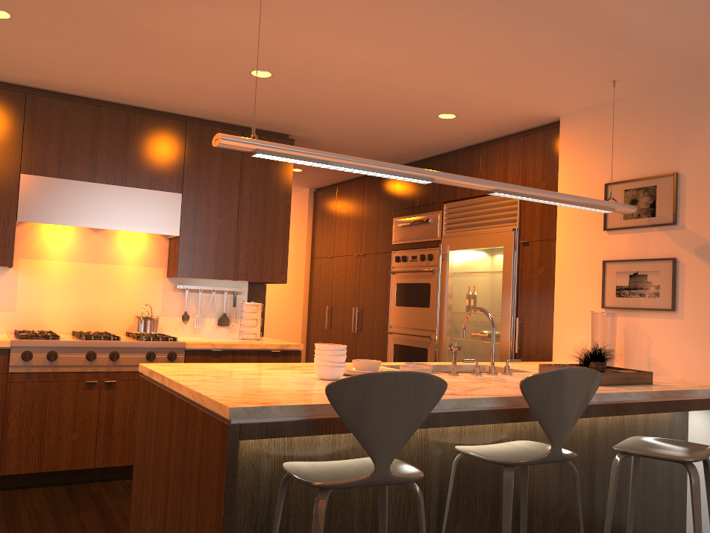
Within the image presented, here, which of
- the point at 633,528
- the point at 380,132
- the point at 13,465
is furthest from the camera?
the point at 380,132

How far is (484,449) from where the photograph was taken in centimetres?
273

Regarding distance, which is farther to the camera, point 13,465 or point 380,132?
point 380,132

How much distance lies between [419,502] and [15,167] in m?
3.61

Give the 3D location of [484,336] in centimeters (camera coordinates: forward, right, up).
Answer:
(512, 100, -54)

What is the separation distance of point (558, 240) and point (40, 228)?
143 inches

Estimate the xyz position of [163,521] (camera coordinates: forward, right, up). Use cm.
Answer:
(254, -73, -98)

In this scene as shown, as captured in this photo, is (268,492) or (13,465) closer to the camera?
(268,492)

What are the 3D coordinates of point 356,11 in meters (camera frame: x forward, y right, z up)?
(3.07, 0.01, 1.18)

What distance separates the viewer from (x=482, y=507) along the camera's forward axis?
9.37ft

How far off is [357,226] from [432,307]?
1.61 meters

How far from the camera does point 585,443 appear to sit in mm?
3183

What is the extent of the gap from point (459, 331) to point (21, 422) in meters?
3.22

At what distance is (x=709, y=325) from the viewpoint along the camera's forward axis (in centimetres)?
352

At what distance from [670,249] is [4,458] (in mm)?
4123

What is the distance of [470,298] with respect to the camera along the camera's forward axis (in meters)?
5.30

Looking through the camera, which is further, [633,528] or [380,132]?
[380,132]

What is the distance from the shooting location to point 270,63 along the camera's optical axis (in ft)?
12.4

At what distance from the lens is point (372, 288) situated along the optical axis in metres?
6.62

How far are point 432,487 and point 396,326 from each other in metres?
3.50

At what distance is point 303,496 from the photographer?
244cm

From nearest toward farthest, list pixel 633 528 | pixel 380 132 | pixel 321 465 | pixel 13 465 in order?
1. pixel 321 465
2. pixel 633 528
3. pixel 13 465
4. pixel 380 132

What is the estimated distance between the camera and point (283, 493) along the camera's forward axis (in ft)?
7.54
